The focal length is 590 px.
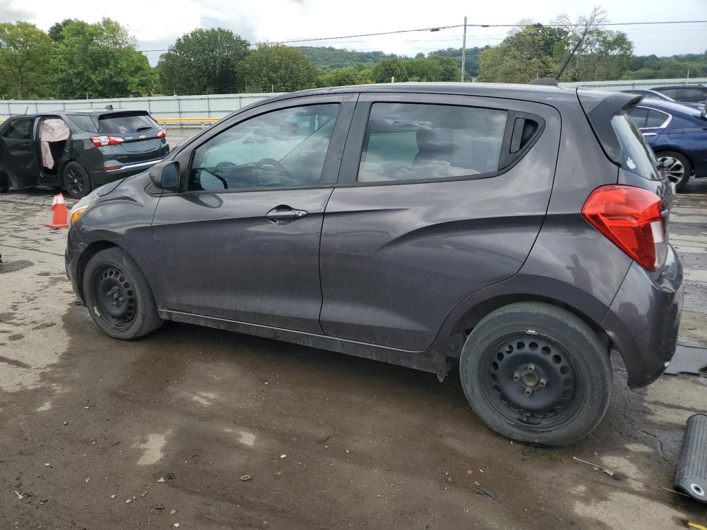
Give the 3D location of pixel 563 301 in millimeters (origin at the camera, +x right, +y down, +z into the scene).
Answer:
(1026, 180, 2889)

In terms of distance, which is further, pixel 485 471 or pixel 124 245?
pixel 124 245

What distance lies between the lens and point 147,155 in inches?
448

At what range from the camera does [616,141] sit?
9.53 ft

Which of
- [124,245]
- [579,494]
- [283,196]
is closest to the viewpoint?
[579,494]

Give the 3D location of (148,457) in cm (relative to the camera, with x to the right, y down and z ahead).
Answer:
(-108, 101, 311)

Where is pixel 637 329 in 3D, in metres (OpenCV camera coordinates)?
(1.35, 0.31, 2.80)

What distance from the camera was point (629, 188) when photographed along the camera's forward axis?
9.25 ft

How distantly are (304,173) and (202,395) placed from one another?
1.55 m

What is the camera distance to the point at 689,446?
9.91 feet

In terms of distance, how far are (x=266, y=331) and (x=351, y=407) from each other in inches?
29.9

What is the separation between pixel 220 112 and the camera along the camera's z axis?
3819 centimetres

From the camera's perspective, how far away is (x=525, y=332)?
301 centimetres

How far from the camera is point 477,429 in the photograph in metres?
3.34

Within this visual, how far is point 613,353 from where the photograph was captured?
4.09m

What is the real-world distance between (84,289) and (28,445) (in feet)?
5.38

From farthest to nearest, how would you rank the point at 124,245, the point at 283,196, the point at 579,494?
the point at 124,245 > the point at 283,196 > the point at 579,494

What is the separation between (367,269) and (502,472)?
4.19ft

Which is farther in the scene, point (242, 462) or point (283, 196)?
point (283, 196)

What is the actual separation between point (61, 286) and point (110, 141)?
5697 millimetres

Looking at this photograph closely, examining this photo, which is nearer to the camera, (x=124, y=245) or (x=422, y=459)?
(x=422, y=459)

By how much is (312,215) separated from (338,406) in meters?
1.17

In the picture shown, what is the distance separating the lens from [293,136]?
12.3 feet
